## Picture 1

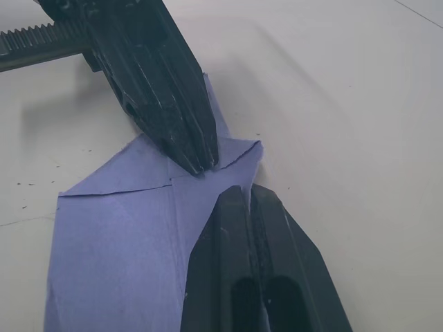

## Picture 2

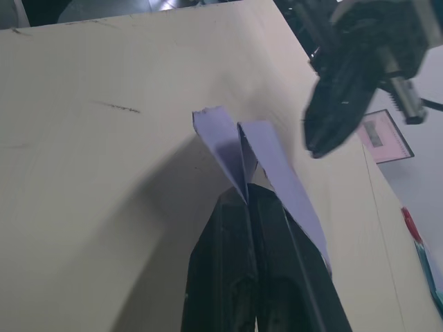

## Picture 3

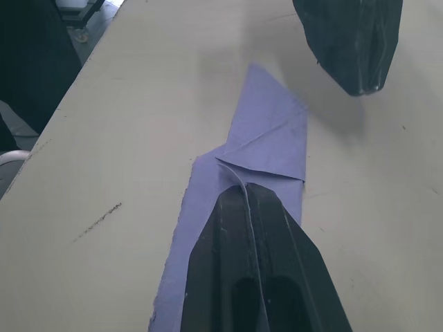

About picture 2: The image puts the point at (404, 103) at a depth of 17.2 centimeters.
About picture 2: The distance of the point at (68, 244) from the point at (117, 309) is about 2.3 centimeters.
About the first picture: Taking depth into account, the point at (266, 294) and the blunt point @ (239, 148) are 6.8 centimeters apart.
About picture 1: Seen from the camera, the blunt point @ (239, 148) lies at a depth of 11.8 centimeters.
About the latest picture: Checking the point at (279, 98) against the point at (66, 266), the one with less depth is the point at (66, 266).
